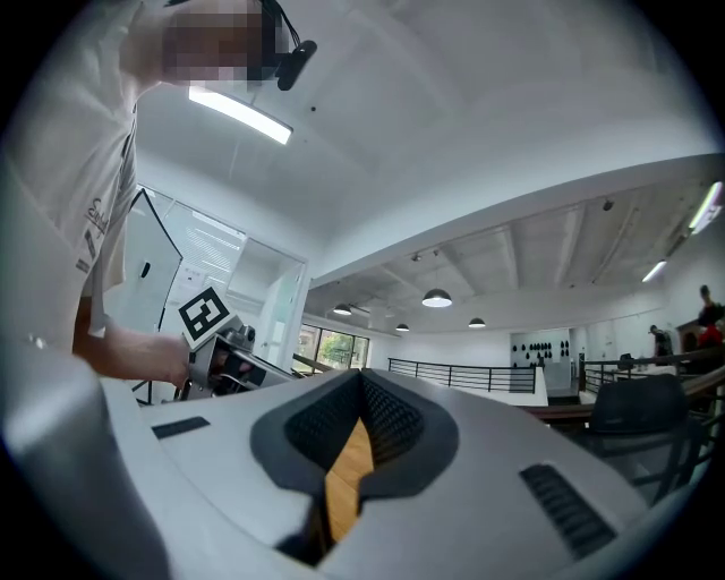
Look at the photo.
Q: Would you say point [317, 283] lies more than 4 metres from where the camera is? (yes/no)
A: no
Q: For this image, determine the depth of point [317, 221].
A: approximately 2.85 metres
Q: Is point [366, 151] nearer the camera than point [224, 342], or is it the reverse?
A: point [224, 342]
